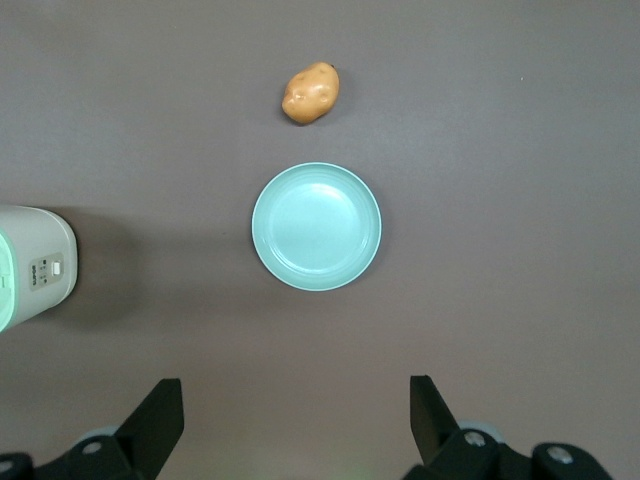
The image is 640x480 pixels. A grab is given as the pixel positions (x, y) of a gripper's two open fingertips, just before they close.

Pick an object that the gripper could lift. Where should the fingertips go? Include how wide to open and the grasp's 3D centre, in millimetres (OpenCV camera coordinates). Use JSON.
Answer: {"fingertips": [[296, 69], [326, 122]], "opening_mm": 86, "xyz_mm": [-19, -211, 559]}

